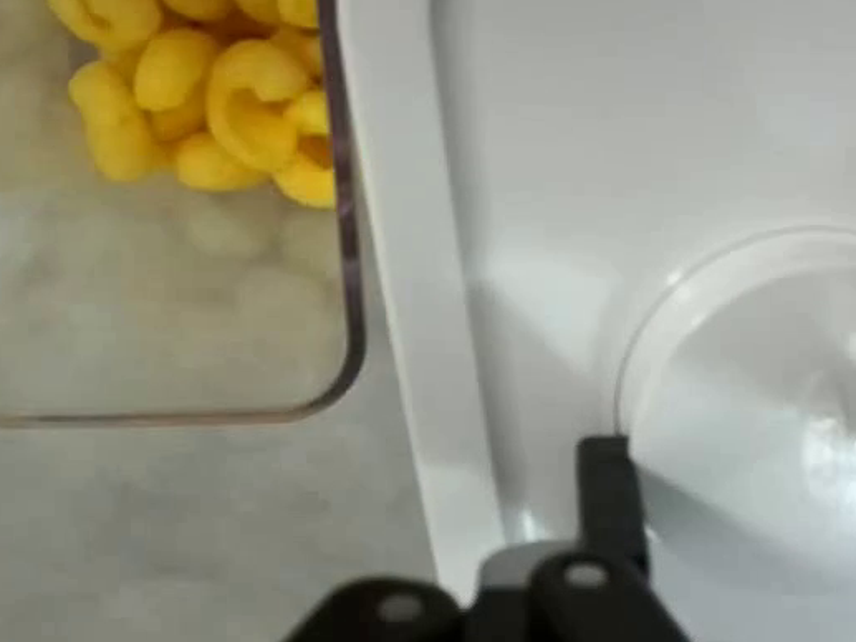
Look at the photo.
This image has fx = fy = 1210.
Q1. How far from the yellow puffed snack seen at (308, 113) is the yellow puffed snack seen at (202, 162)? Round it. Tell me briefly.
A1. Close to 4 centimetres.

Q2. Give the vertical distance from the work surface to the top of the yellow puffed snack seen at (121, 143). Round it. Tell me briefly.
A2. It reaches 4 centimetres.

